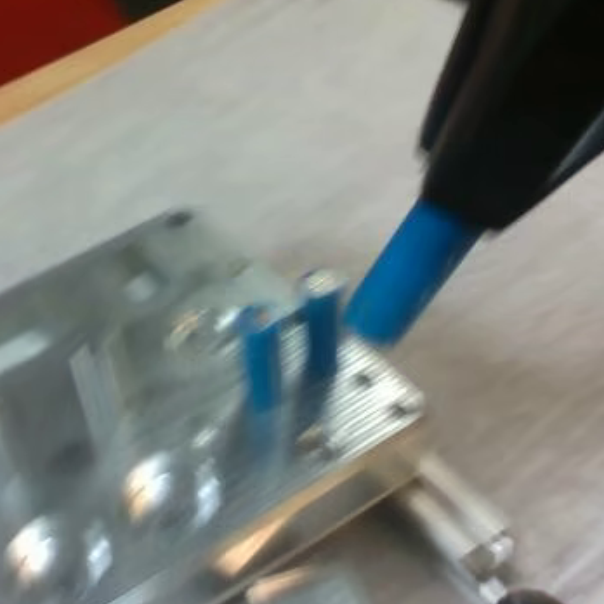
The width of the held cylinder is 16 millimeters.
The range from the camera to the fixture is 441 millimeters.
